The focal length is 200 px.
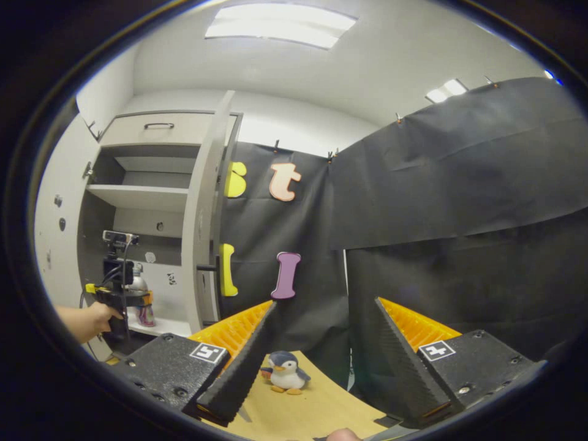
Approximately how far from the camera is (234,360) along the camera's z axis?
0.220 ft

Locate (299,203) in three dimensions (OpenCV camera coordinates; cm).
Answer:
(3.1, -11.7, 119.5)

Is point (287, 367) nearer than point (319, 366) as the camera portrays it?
Yes

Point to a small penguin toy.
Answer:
(286,372)

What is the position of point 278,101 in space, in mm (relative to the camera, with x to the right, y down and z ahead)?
(-212, -1416, 1717)

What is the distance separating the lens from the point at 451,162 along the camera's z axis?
495 millimetres

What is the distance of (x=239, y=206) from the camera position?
1066 millimetres

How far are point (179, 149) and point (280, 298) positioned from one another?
940mm

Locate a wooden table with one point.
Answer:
(320, 410)

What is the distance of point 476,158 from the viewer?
0.40 meters

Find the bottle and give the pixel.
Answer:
[139,285]

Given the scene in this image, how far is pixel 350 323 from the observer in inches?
38.48

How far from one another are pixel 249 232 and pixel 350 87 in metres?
1.95

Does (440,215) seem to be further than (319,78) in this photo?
No

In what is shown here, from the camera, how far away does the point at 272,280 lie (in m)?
1.02

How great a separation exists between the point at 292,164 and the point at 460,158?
99.8cm

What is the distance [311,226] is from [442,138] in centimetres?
89.4

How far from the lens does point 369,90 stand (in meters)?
1.57

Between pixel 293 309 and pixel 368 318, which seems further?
pixel 293 309

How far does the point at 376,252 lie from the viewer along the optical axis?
0.85m
